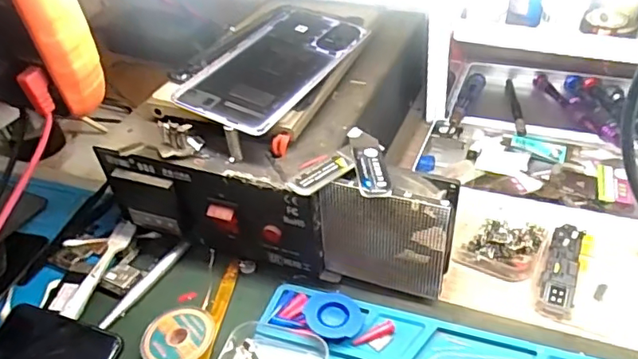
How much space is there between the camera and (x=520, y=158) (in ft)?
1.482

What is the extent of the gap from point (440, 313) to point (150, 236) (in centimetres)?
22.0

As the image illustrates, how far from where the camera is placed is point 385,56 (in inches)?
17.23

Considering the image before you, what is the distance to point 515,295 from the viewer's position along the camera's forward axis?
0.355 meters

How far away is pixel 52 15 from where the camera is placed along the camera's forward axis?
277 mm

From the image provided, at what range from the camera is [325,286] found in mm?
373

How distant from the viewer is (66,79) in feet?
0.970

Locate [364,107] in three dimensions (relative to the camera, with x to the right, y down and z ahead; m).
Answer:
(0.032, -0.051, 0.386)

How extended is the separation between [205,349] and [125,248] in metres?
0.113

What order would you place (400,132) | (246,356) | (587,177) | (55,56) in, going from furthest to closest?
(400,132) → (587,177) → (246,356) → (55,56)

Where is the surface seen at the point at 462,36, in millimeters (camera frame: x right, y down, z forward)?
(118, -117, 447)

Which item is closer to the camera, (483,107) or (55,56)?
(55,56)

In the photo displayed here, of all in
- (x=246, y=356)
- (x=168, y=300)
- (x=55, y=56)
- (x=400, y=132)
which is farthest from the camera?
(x=400, y=132)

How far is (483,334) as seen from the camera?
33.0 cm

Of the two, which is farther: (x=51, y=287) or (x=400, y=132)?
(x=400, y=132)

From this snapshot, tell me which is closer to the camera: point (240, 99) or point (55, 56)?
point (55, 56)

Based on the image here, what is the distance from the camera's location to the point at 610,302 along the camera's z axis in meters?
0.344

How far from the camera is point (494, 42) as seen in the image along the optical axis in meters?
0.445

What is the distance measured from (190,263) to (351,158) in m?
0.154

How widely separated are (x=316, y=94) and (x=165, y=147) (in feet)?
0.344

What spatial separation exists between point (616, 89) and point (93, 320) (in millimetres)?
477

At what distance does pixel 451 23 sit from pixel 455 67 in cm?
10.5

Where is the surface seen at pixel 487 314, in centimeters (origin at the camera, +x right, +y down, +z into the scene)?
(10.9, 8.8, 34.8)
